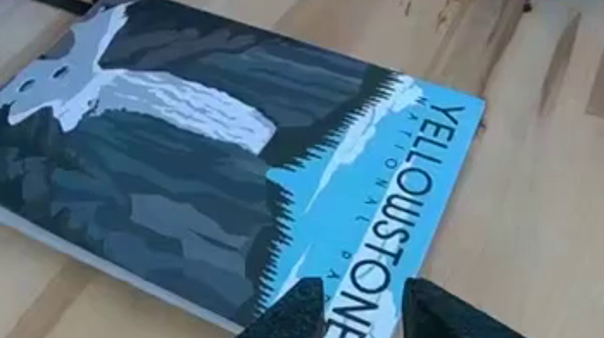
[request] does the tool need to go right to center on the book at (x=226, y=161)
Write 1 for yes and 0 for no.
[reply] 0
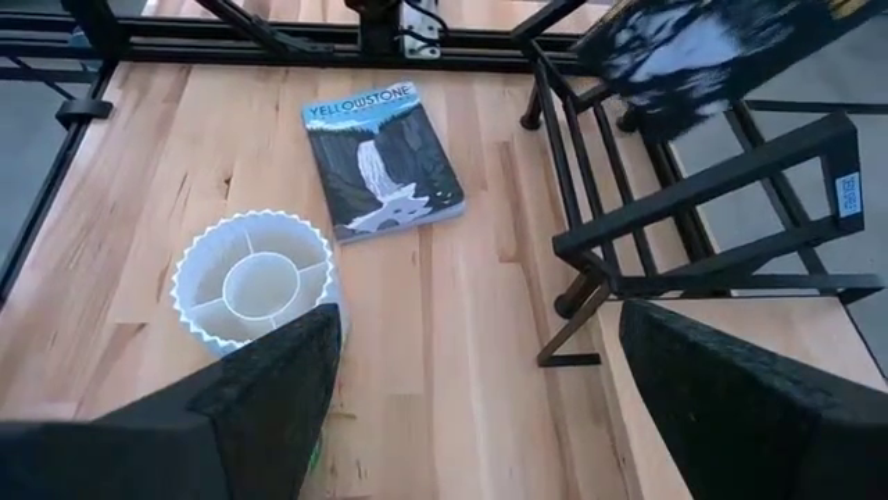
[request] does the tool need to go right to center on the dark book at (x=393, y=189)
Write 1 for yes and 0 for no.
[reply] 0
